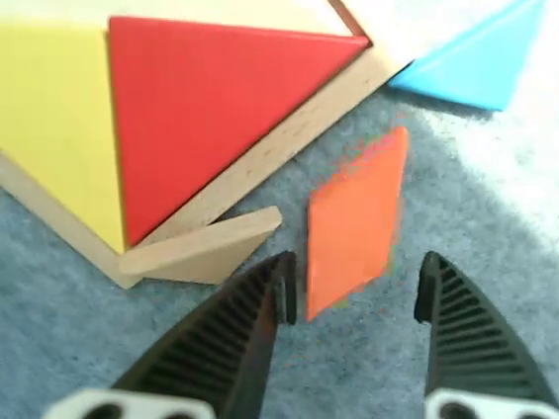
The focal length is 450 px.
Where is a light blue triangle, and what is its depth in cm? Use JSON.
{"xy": [480, 54], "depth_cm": 12.2}
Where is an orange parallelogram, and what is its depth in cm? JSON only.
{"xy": [356, 220], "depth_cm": 13.8}
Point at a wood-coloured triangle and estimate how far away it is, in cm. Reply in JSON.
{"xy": [198, 247], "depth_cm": 14.0}
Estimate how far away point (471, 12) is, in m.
0.127
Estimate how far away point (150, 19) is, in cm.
11.7
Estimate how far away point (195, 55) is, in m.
0.120
